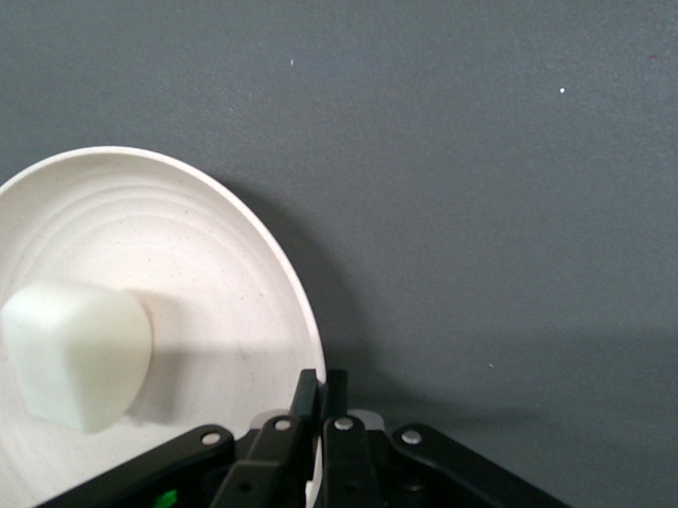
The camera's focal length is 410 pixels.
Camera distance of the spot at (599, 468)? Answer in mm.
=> The camera is 156 millimetres from the spot at (599, 468).
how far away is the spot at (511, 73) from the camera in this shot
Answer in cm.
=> The spot at (511, 73) sits about 16 centimetres away.
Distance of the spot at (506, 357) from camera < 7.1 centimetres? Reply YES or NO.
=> NO
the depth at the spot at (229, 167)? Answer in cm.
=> It's roughly 18 centimetres from the lens.
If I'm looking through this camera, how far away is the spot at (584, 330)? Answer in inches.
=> Depth: 6 inches.
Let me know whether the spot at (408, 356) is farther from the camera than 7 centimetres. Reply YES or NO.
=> YES
